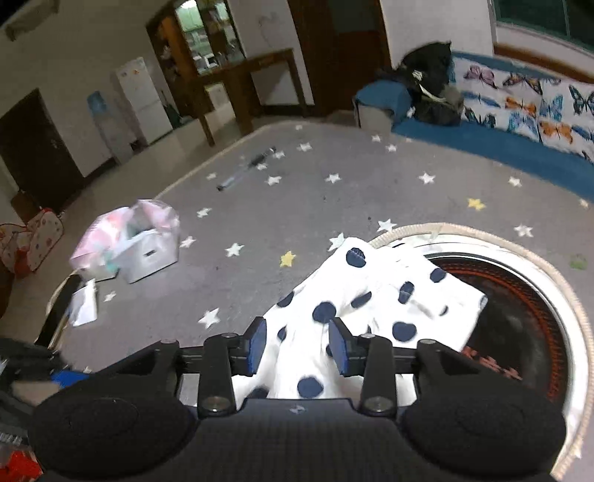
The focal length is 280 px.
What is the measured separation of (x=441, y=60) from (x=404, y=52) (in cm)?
41.2

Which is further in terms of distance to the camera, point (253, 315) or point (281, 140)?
point (281, 140)

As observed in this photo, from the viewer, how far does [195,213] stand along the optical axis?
42.2 centimetres

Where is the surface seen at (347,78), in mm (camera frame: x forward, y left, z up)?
(2021, -451, 1568)

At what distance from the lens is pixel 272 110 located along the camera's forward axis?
2.799 m

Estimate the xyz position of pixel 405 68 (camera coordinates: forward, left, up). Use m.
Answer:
(1.173, -0.605, 1.043)

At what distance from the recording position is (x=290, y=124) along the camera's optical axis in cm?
61.6

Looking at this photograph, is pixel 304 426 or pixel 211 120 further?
pixel 211 120

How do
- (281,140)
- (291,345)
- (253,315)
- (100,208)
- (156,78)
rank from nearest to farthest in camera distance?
(291,345), (253,315), (281,140), (100,208), (156,78)

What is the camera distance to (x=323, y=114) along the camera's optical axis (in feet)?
7.880

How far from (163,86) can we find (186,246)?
467.9cm

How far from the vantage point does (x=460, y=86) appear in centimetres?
116.4

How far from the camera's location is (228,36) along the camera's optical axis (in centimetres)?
235.0

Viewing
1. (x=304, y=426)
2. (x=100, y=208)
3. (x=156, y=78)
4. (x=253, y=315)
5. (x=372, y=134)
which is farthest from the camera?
(x=156, y=78)

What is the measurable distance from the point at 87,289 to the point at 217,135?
3110mm

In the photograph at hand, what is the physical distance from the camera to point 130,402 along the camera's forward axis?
5.0cm

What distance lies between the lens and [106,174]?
3.532m

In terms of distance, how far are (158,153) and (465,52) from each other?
12.062 ft

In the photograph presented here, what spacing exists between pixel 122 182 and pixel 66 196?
1.512 meters

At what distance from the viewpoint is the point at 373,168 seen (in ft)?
1.291

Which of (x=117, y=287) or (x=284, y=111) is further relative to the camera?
(x=284, y=111)

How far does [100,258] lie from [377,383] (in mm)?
432

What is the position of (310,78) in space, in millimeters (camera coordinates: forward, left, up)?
(2142, -140, 1647)
